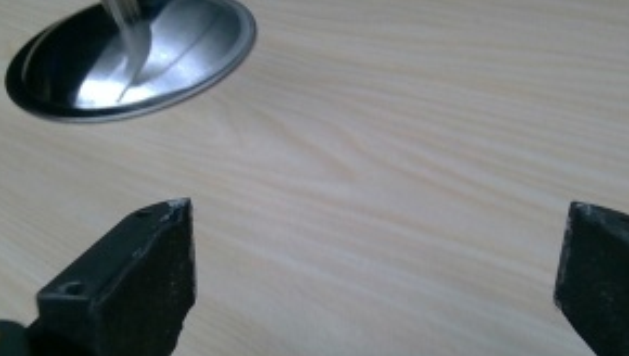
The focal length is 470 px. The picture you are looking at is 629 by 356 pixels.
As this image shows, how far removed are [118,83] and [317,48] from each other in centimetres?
11.2

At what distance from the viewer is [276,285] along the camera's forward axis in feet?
0.54

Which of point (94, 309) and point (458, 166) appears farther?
point (458, 166)

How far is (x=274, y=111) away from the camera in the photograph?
0.24 m

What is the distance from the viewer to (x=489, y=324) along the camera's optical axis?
0.15 m

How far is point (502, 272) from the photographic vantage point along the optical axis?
161mm

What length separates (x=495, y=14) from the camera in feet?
0.93

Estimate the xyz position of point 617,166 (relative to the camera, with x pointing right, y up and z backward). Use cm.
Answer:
(12.5, 0.5, -18.9)

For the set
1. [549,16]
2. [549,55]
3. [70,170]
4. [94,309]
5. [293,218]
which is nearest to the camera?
[94,309]

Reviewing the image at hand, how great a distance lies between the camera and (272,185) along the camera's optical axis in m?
0.20

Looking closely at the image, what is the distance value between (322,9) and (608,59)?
168 millimetres

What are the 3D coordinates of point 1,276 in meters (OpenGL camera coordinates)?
(-0.119, -0.038, -0.180)

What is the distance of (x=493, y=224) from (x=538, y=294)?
0.03 meters

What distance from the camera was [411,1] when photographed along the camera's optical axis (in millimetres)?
304

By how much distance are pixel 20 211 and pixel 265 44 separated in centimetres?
15.6

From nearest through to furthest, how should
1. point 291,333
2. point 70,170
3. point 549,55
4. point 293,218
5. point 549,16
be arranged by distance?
point 291,333
point 293,218
point 70,170
point 549,55
point 549,16

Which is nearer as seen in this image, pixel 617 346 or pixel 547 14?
pixel 617 346

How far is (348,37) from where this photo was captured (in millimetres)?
279

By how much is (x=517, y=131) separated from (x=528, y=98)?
26 millimetres

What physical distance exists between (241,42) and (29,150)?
0.13 metres

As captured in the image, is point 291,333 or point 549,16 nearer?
point 291,333

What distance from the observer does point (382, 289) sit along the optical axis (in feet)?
0.53

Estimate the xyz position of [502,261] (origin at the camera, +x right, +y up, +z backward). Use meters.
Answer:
(0.066, -0.030, -0.163)
